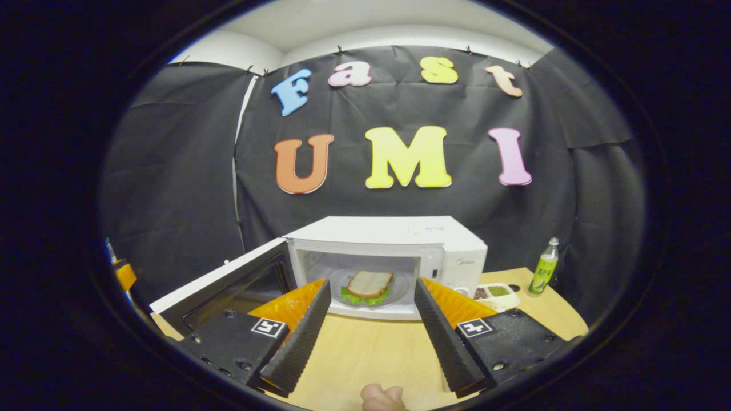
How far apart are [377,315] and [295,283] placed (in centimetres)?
21.9

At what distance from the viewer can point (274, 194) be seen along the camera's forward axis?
796 mm

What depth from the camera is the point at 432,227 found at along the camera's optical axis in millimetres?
447

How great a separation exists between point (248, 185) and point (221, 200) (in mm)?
180

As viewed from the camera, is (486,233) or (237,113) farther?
(237,113)

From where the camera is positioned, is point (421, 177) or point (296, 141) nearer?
point (421, 177)

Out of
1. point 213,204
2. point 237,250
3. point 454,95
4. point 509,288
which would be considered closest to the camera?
point 509,288

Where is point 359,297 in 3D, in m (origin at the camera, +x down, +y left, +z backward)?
(0.266, 0.021, -0.431)

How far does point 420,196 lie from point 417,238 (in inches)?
14.61

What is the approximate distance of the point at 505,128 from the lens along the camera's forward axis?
0.565 m

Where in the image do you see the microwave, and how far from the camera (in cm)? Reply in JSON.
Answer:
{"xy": [394, 240], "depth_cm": 36.2}

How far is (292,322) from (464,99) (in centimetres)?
97.2

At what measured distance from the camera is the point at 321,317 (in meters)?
0.110

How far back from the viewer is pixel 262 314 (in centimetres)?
7.8

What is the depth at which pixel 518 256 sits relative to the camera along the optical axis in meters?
0.608

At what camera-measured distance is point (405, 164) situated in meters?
0.698

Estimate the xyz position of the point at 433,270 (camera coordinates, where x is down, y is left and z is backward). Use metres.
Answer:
(0.138, -0.130, -0.325)

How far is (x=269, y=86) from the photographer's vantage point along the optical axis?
0.740 m
